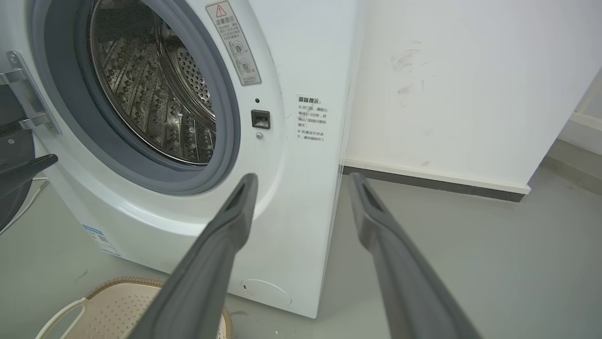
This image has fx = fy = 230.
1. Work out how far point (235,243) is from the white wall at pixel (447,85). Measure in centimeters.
I'd say 84.4 centimeters.
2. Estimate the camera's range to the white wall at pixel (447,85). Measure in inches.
28.0 inches from the camera.
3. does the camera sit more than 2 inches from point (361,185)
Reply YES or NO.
YES.
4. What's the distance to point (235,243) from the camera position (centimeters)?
8.1 centimeters, roughly.
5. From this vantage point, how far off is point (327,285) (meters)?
It's roughly 0.589 meters from the lens.
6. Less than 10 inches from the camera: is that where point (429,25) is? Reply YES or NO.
NO.
